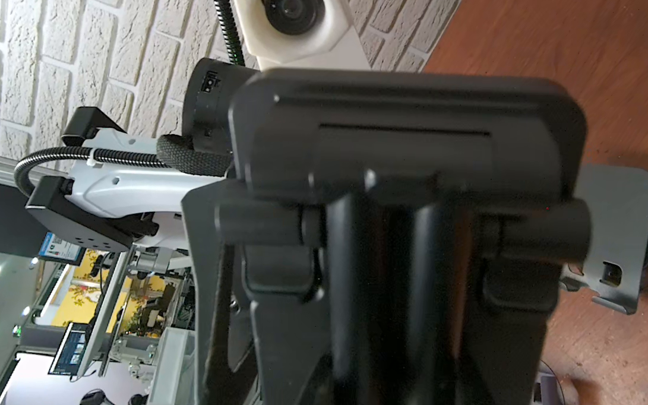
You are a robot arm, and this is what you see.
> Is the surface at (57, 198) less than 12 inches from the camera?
No
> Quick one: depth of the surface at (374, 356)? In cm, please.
~7.8 centimetres
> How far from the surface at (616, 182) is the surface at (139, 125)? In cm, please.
~81.0 centimetres
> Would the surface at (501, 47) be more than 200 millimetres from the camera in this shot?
Yes
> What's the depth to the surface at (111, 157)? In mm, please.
~396 millimetres
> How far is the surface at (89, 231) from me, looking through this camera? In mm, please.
~405 millimetres
